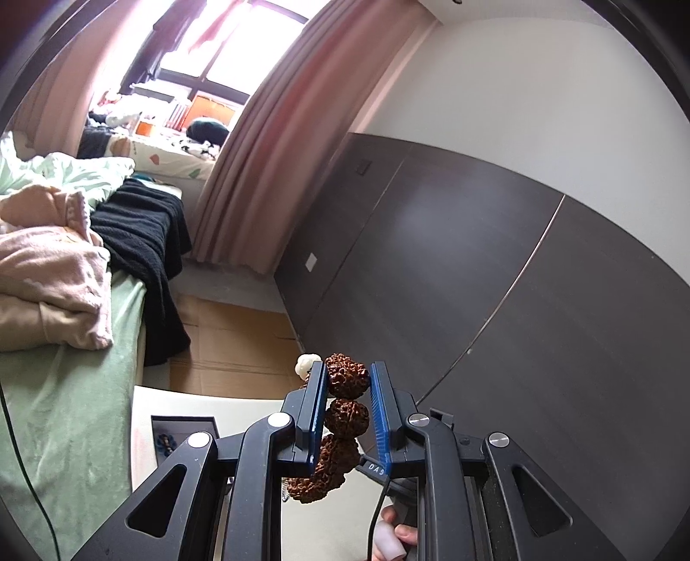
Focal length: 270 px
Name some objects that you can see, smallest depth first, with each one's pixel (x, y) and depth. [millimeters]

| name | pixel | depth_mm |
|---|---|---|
| black open box | [177, 430] | 303 |
| black blanket | [143, 229] | 676 |
| pink curtain | [249, 207] | 1452 |

